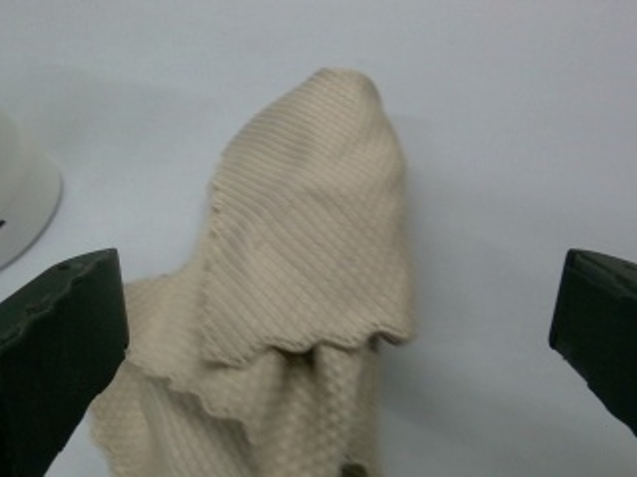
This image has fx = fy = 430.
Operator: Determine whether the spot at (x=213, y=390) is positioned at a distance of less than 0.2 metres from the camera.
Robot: yes
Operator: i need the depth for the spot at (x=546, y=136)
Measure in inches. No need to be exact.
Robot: about 7 inches
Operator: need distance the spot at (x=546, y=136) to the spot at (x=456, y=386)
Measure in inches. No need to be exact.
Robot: about 4 inches
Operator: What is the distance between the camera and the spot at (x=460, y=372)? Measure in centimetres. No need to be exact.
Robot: about 14 centimetres
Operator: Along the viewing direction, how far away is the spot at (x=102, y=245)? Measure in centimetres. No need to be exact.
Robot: about 20 centimetres
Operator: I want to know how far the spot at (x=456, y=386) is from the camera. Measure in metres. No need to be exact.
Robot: about 0.14 metres
